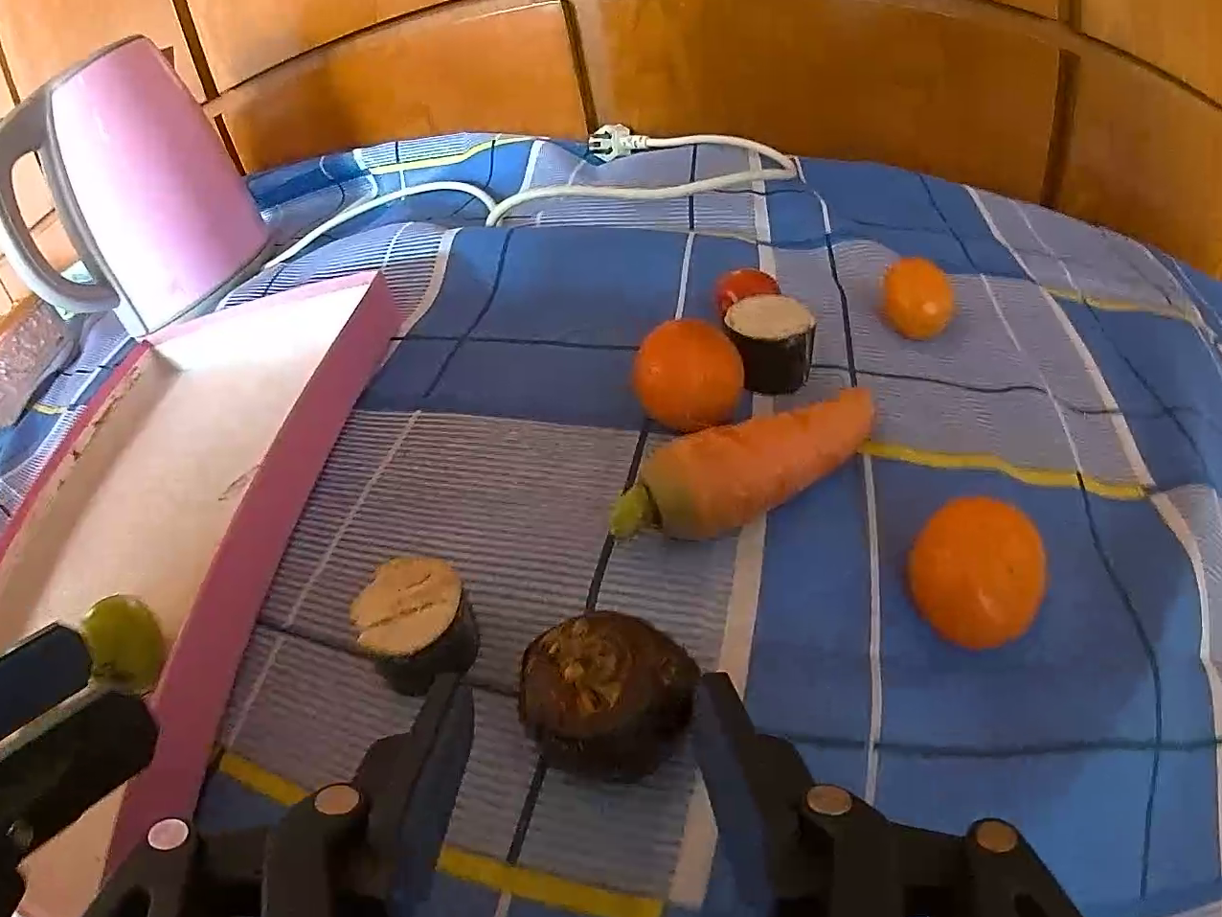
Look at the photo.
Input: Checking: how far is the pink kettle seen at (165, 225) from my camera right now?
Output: The estimated depth of the pink kettle seen at (165, 225) from the camera is 11.5 inches.
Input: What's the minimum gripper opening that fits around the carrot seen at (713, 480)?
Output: The width of the carrot seen at (713, 480) is 1.0 inches.
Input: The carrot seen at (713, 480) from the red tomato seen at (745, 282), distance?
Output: Going straight from the carrot seen at (713, 480) to the red tomato seen at (745, 282) covers 4.6 inches.
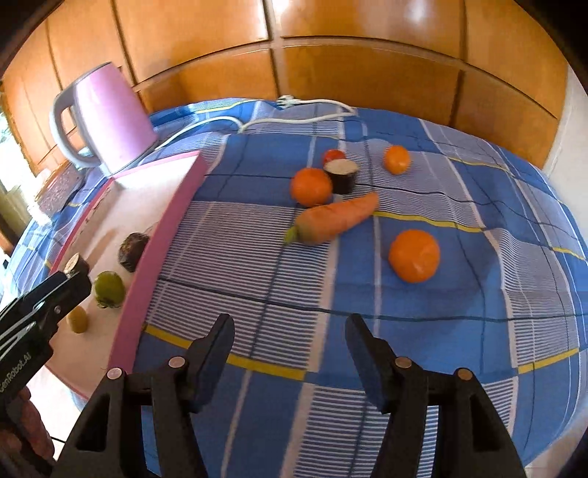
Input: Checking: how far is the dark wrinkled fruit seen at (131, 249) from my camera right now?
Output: The estimated depth of the dark wrinkled fruit seen at (131, 249) from the camera is 6.6 inches.
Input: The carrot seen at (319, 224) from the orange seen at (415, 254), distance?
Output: Going straight from the carrot seen at (319, 224) to the orange seen at (415, 254) covers 2.9 inches.
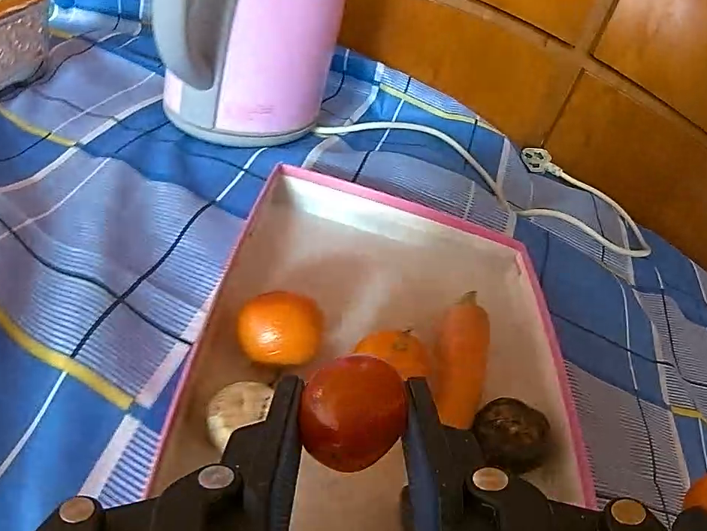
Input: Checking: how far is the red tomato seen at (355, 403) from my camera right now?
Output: The estimated depth of the red tomato seen at (355, 403) from the camera is 4.0 inches.
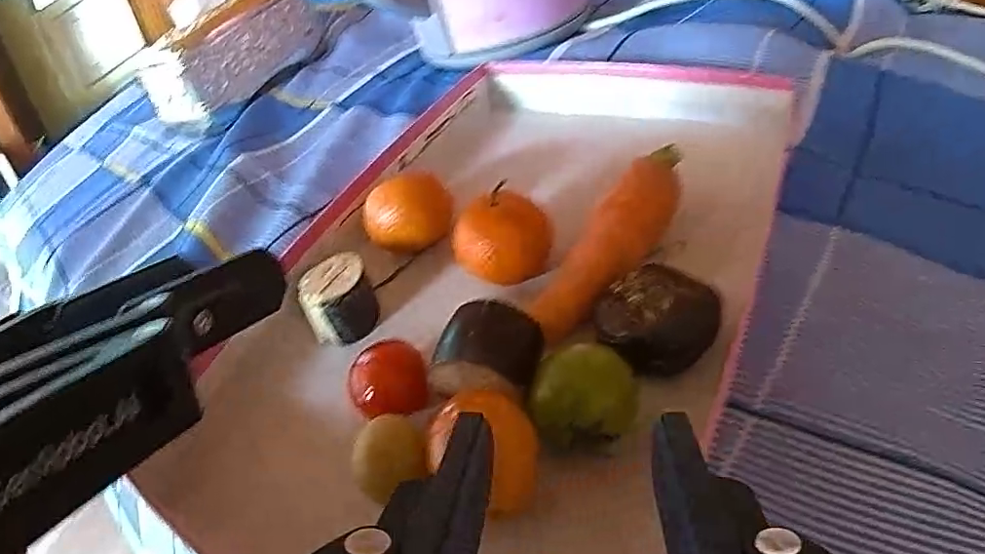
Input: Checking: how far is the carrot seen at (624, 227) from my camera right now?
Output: The estimated depth of the carrot seen at (624, 227) from the camera is 8.8 inches.
